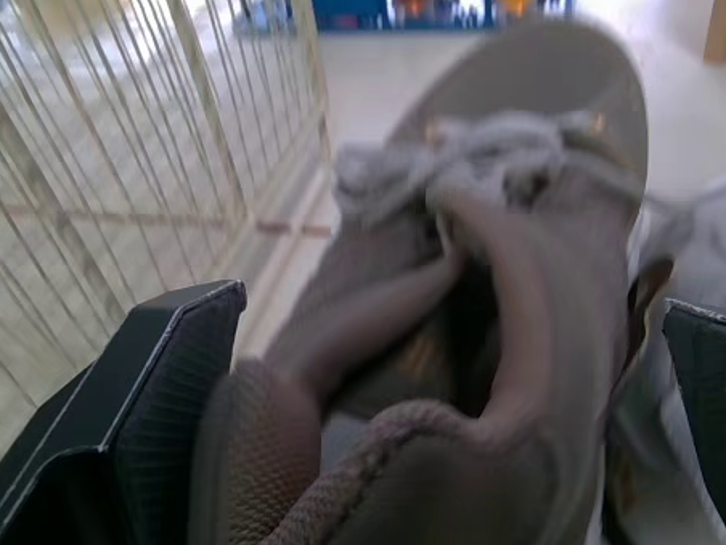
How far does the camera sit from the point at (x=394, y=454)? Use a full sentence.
The camera is separated from the point at (x=394, y=454) by 6.5 cm.
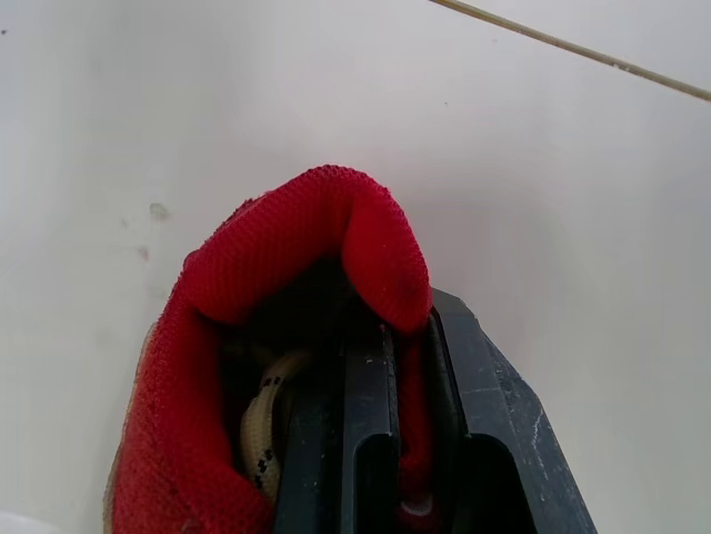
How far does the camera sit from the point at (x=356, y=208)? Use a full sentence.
The camera is separated from the point at (x=356, y=208) by 7.0 cm.
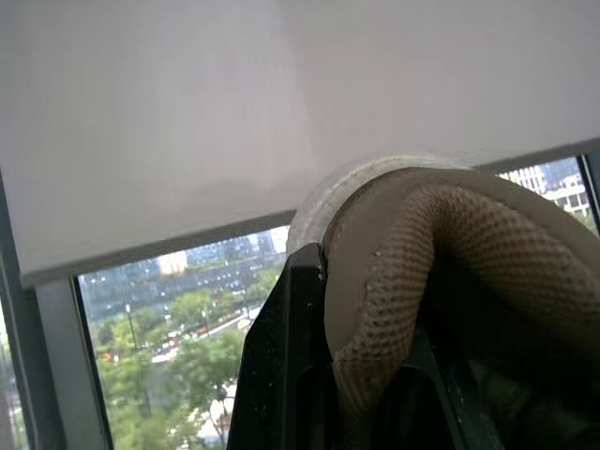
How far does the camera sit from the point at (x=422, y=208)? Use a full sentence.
The camera is separated from the point at (x=422, y=208) by 6.1 cm.
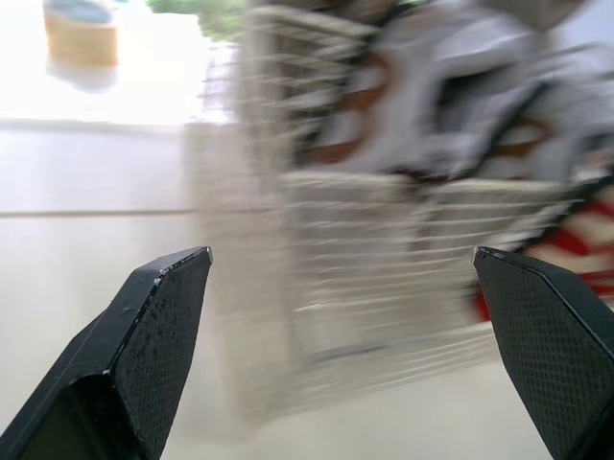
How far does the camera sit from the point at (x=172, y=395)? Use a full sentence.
The camera is separated from the point at (x=172, y=395) by 7.4 cm.
